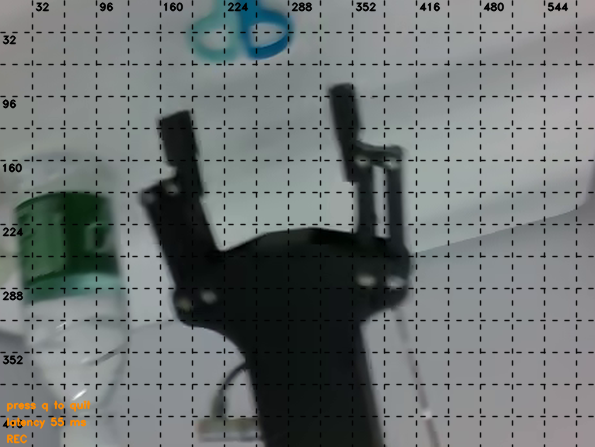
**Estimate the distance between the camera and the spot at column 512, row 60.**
It's roughly 48.1 centimetres from the lens.

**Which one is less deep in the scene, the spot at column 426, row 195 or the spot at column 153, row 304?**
Going with the spot at column 426, row 195.

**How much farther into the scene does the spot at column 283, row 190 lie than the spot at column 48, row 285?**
15.9 centimetres farther.

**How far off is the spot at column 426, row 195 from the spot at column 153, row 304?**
They're about 32.1 centimetres apart.

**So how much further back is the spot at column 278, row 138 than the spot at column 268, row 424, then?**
The spot at column 278, row 138 is 21.3 centimetres farther back.

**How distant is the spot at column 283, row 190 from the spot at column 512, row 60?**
About 19.8 centimetres, straight-line.

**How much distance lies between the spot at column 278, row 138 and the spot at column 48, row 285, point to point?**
17.3 centimetres or so.

